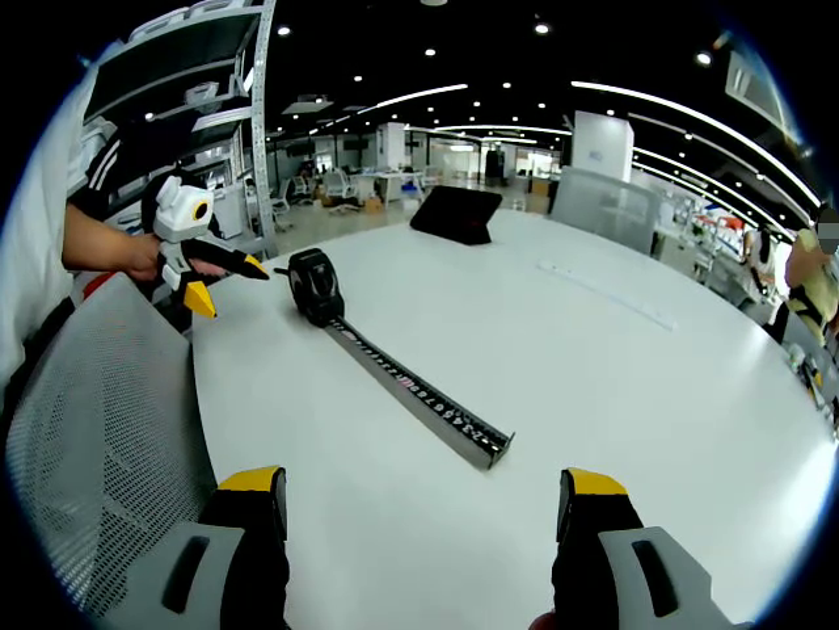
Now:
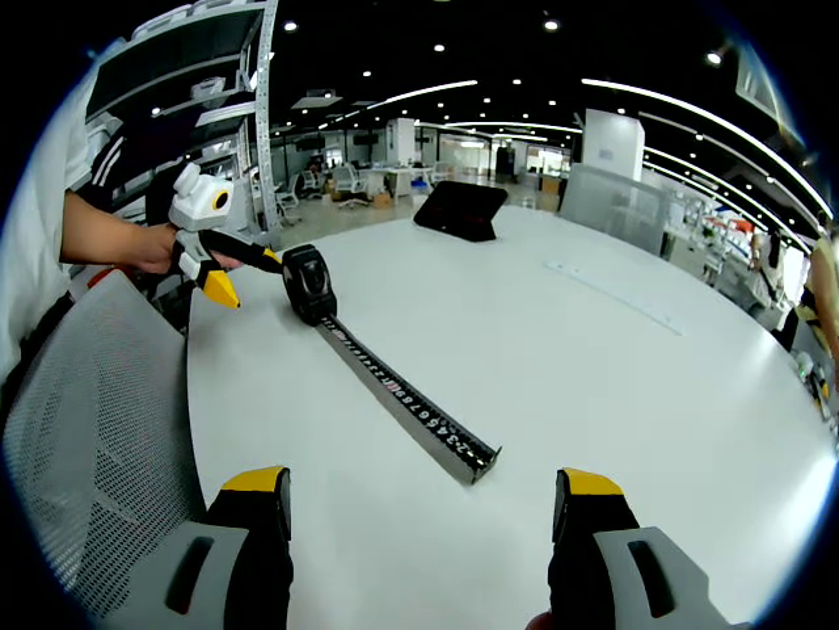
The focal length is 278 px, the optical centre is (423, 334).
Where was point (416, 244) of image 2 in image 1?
[414, 248]
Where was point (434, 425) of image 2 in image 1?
[450, 416]
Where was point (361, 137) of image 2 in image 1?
[351, 142]
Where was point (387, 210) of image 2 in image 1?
[378, 215]
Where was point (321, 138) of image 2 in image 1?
[312, 143]
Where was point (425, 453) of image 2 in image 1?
[441, 442]
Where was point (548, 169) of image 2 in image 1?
[538, 172]
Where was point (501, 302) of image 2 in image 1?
[501, 302]
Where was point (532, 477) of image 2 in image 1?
[542, 461]
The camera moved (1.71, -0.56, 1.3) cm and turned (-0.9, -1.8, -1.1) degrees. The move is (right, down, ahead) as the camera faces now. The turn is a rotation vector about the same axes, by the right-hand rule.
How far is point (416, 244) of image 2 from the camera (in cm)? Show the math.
Match in image 1: (414, 248)
Lens distortion: small
With the camera's turn undone = (414, 248) rotated by (0.9, 1.8, 1.1) degrees = (424, 243)
Parallax in x = 424 - 416 = 8 px, too small to triangulate
Depth ≈ 54.1 cm
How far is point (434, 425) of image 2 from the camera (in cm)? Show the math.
Match in image 1: (450, 416)
Lens distortion: small
With the camera's turn undone = (450, 416) rotated by (0.9, 1.8, 1.1) degrees = (457, 412)
Parallax in x = 457 - 434 = 23 px
Pixels from centre = 457 - 423 = 34 px
Depth = (focal length * move right - pixels from centre * move ahead) / parallax = (278 * 1.71 - 34 * 1.3) / 23 = (475.38 - 44.2) / 23 = 431.18 / 23 = 18.7 cm
